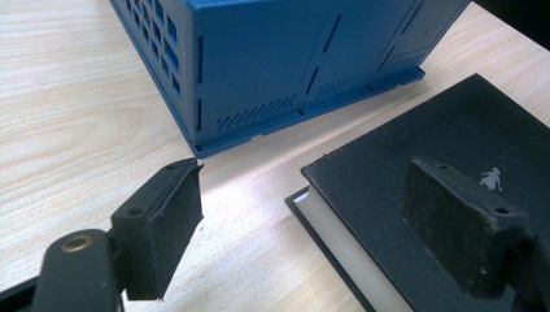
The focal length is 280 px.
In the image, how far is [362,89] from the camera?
0.25 m

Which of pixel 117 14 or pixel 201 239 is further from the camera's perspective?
pixel 117 14

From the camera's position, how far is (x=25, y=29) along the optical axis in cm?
20.3

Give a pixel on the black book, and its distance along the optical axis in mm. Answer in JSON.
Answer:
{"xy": [467, 142], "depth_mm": 190}

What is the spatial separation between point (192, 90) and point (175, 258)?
84 millimetres

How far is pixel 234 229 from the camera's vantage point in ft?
0.52

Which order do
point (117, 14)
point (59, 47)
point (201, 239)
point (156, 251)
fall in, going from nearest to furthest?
point (156, 251) < point (201, 239) < point (59, 47) < point (117, 14)

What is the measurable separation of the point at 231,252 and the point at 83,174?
93 millimetres

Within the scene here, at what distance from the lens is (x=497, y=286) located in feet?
0.22

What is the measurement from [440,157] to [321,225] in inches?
3.48

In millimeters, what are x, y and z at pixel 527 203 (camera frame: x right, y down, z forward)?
(153, 29, 170)

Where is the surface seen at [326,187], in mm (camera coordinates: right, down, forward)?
(25, 16, 142)

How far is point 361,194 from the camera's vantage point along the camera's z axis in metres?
0.14

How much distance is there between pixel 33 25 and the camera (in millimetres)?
207

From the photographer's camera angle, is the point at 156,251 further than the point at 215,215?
No

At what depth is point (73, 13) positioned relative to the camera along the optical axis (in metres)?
0.22

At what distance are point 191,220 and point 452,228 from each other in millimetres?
77

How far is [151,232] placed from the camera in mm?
65
